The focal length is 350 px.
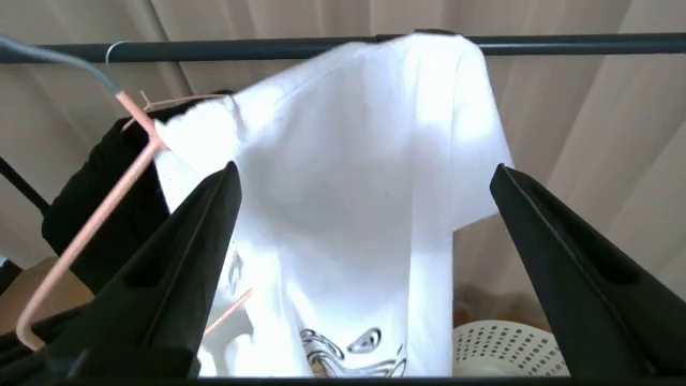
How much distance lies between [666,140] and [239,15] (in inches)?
33.35

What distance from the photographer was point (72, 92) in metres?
0.811

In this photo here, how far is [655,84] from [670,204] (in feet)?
1.196

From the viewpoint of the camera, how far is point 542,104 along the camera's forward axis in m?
0.669

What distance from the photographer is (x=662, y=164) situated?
0.720 metres

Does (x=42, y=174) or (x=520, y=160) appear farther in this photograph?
(x=42, y=174)

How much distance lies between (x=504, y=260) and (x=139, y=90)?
1.086 m

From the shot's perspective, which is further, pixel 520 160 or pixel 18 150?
pixel 18 150

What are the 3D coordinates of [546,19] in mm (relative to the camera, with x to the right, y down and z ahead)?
(329, -273, 557)

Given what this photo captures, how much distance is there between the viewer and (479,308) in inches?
52.72

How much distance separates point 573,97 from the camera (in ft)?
2.101

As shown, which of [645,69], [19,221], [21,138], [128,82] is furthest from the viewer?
[19,221]

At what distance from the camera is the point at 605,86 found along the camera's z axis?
0.613m

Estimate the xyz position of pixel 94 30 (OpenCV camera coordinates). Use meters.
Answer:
(-0.488, -0.317, 0.691)

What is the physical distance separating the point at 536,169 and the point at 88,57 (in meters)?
0.850

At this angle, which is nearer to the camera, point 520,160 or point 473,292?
point 520,160

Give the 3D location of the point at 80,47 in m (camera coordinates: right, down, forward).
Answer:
(-0.357, -0.196, 0.478)

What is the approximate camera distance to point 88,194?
1.671 feet

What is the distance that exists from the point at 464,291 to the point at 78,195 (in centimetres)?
120.3

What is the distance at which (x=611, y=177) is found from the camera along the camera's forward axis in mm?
765

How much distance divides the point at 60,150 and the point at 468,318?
4.895 ft

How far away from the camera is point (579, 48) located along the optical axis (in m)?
0.342

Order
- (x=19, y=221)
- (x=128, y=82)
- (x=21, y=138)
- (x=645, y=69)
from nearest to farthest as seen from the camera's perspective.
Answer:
(x=645, y=69), (x=128, y=82), (x=21, y=138), (x=19, y=221)
